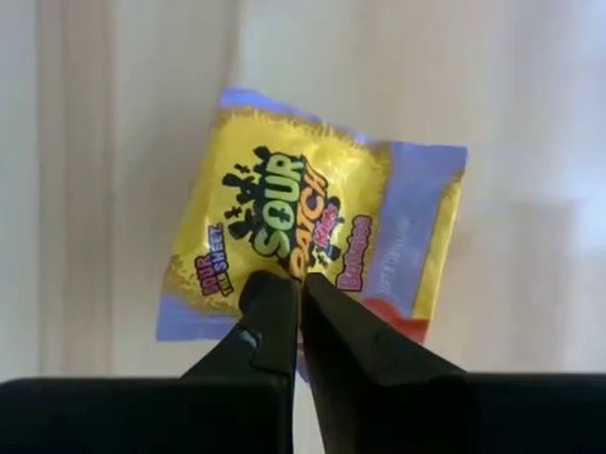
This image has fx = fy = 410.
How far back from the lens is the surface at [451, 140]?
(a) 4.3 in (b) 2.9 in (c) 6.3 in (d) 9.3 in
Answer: (c) 6.3 in
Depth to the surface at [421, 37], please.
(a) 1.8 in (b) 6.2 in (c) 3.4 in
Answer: (b) 6.2 in
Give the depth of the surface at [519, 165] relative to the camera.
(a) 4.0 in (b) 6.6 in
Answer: (b) 6.6 in
